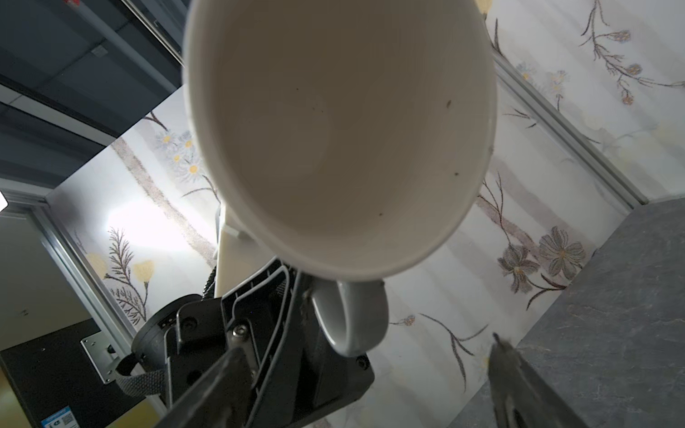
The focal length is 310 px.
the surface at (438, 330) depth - 27.0 in
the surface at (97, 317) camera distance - 28.0 in
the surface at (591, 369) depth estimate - 17.2 in
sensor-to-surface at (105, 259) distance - 29.5 in
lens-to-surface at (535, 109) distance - 27.9 in
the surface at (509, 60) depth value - 27.6 in
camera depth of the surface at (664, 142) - 21.1 in
